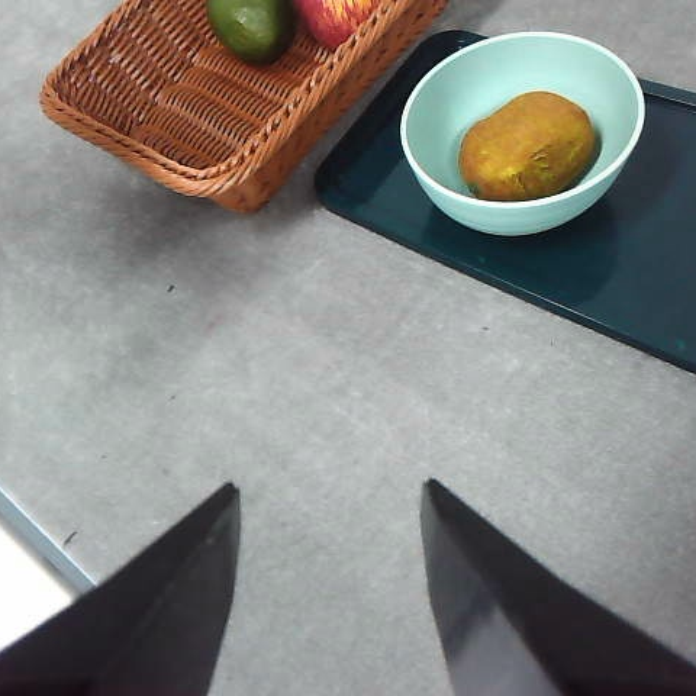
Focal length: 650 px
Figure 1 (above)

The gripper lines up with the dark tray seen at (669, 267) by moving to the right.
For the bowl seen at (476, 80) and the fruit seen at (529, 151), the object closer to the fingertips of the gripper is the fruit.
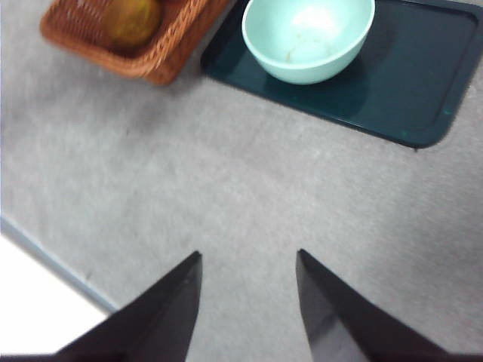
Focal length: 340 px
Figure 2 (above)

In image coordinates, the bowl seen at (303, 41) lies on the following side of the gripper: right.
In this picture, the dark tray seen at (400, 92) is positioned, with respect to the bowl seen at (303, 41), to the right.
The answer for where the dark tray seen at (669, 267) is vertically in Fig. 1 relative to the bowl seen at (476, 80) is down.
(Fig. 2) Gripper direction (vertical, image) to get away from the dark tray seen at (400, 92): down.
